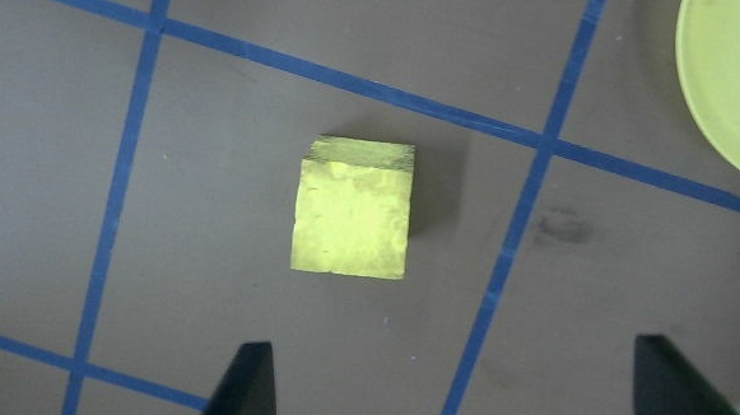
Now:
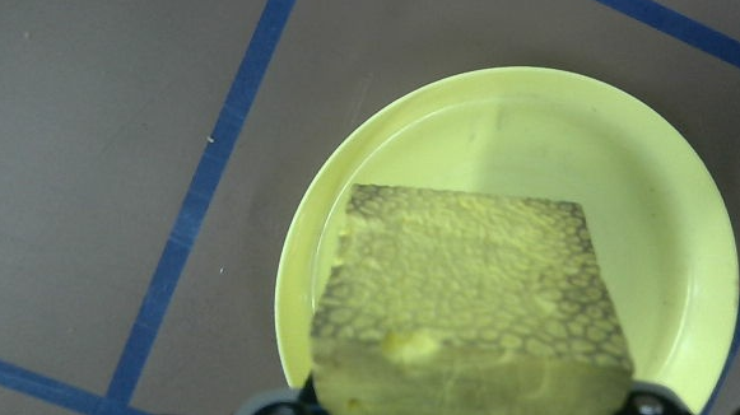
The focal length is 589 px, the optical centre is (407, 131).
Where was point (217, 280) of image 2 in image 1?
[615, 45]
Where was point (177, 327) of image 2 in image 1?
[590, 81]
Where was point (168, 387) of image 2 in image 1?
[585, 124]
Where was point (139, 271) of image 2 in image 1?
[563, 44]
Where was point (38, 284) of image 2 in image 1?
[497, 59]
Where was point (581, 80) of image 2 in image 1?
out of view
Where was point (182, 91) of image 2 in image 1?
out of view
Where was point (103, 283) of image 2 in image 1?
[539, 54]
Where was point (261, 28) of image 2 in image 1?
out of view
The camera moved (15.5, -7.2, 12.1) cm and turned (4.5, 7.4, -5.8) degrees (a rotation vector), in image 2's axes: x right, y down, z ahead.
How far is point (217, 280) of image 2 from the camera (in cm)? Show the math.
Same point in image 1: (615, 45)
Lens distortion: small
Corrected for the turn = (615, 45) rotated by (-4.5, -7.4, 5.8) degrees = (537, 111)
Parallax in x = 537 - 217 = 320 px
Pixels from centre = 537 - 407 = 130 px
Depth = (focal length × move right - pixels from centre × move ahead) / parallax = (589 × 15.5 - 130 × 12.1) / 320 = (9129.5 - 1573) / 320 = 7556.5 / 320 = 23.6 cm
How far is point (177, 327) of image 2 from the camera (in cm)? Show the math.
Same point in image 1: (590, 81)
Lens distortion: small
Corrected for the turn = (590, 81) rotated by (-4.5, -7.4, 5.8) degrees = (511, 143)
Parallax in x = 511 - 177 = 334 px
Pixels from centre = 511 - 407 = 104 px
Depth = (focal length × move right - pixels from centre × move ahead) / parallax = (589 × 15.5 - 104 × 12.1) / 334 = (9129.5 - 1258.4) / 334 = 7871.1 / 334 = 23.6 cm
